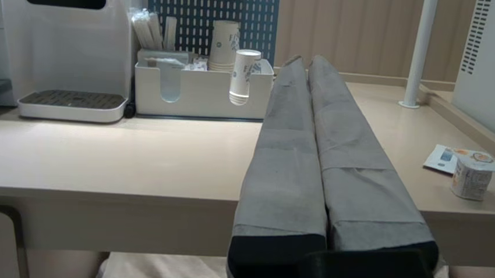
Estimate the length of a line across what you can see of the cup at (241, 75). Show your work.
Physical size ≈ 11.6 cm
Edge pixels: (233, 102), (250, 49)
Apparent size = √((250 − 233)² + (102 − 49)²) = 56 px
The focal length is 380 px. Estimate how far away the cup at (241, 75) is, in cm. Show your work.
Distance = focal length × physical size ÷ apparent size = 380 × 11.6 ÷ 56 = 78.7 cm
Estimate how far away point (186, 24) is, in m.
0.86
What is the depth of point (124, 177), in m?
0.56
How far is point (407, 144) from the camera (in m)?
0.78
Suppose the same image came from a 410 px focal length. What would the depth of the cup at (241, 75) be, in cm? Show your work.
Distance = focal length × physical size ÷ apparent size = 410 × 11.6 ÷ 56 = 84.9 cm
